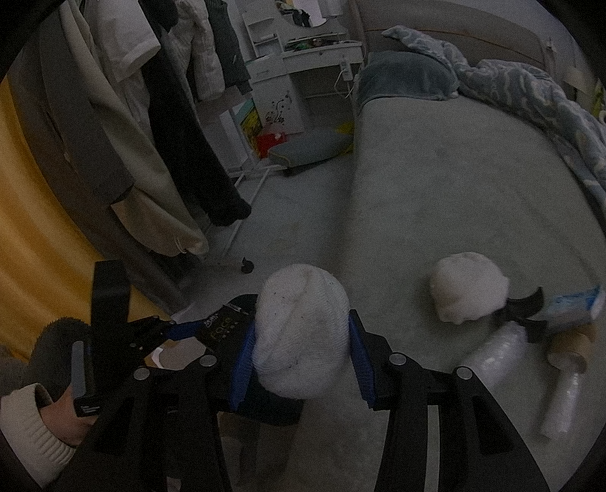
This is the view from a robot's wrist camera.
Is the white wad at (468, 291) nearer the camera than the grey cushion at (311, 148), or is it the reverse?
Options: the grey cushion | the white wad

the white wad

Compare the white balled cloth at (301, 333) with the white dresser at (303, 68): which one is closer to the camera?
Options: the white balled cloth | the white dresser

the white balled cloth

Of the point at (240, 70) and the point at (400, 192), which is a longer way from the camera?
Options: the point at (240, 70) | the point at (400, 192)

the point at (240, 70)

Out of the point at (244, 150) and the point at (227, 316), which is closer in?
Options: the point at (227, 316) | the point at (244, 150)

the point at (227, 316)

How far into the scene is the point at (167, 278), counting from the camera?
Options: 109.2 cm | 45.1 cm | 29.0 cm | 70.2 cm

70.2 cm

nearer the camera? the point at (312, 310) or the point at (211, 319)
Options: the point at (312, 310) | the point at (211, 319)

the point at (312, 310)

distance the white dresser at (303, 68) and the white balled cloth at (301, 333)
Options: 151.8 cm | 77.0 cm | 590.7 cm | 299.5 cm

151.8 cm

